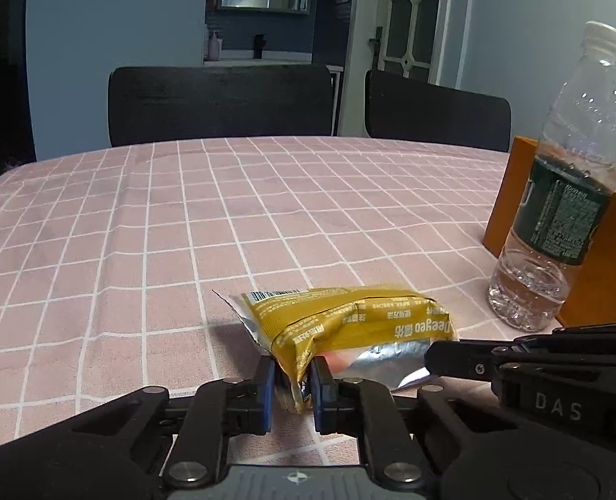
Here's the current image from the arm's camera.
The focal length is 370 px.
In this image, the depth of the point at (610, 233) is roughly 20 cm.
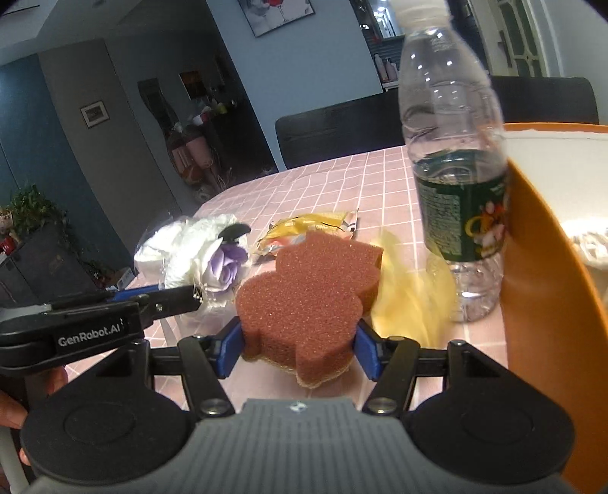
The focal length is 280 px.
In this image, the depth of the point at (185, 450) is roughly 4 cm.
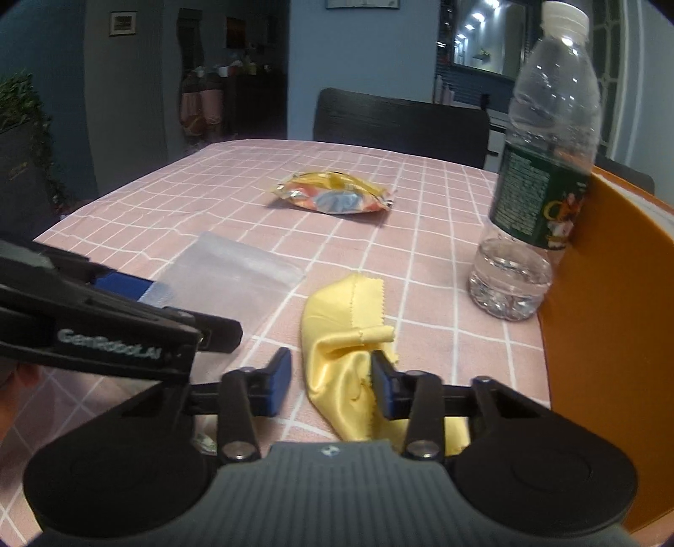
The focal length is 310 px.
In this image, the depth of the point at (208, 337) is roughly 15 cm.
